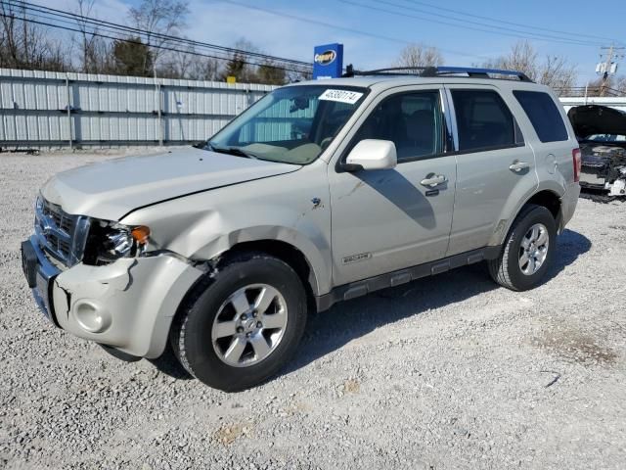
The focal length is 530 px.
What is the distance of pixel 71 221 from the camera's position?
9.58 feet

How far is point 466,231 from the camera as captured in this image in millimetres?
4402

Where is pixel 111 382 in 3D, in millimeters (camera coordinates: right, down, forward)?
(-1282, 934, 3346)

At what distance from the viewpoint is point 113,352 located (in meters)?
3.18

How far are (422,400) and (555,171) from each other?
2936 mm

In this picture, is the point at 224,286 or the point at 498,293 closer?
the point at 224,286

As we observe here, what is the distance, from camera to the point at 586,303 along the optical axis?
500 cm

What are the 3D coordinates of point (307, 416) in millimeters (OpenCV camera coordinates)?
(-32, 1065, 3094)

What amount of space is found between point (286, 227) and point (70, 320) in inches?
51.8

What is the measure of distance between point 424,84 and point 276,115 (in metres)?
1.23

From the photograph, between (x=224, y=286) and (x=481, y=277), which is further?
(x=481, y=277)

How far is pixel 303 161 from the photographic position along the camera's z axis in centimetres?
352

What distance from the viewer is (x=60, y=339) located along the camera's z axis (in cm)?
385

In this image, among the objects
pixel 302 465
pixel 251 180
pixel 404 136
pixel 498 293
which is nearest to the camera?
pixel 302 465

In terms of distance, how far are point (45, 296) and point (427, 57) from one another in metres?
41.1

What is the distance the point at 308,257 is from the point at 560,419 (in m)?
1.79

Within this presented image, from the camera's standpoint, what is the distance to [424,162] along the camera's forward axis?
398 cm

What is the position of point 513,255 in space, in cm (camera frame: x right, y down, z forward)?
(187, 19, 493)

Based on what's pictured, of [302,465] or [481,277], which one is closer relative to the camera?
[302,465]

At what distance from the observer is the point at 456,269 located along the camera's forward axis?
5777 millimetres

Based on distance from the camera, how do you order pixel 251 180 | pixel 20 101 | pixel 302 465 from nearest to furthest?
1. pixel 302 465
2. pixel 251 180
3. pixel 20 101

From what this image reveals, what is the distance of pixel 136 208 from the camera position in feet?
9.18

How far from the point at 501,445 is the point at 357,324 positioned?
166 centimetres
